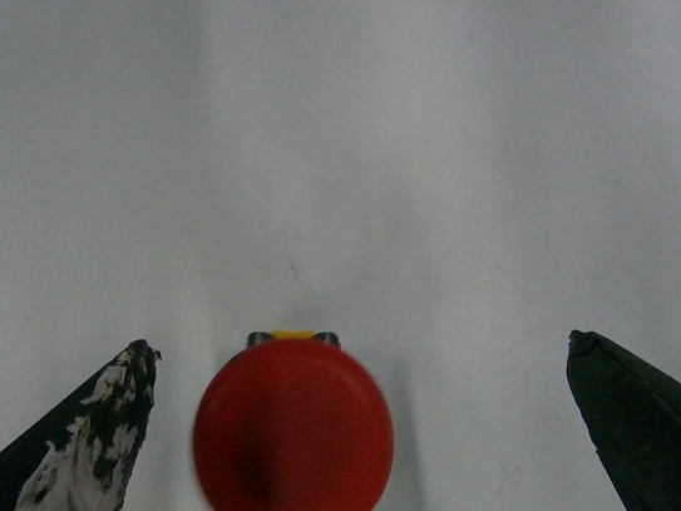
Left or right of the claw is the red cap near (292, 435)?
left
